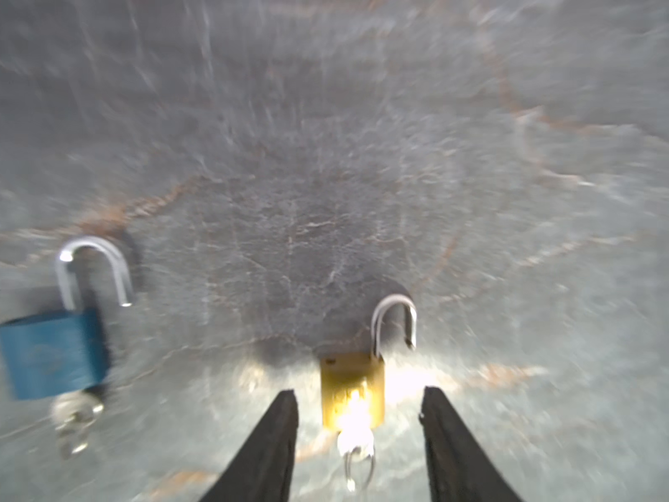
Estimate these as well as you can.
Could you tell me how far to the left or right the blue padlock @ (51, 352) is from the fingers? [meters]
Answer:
For the blue padlock @ (51, 352): 0.098 m to the left.
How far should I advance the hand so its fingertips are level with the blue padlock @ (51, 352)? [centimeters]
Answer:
Looks like 0.8 cm.
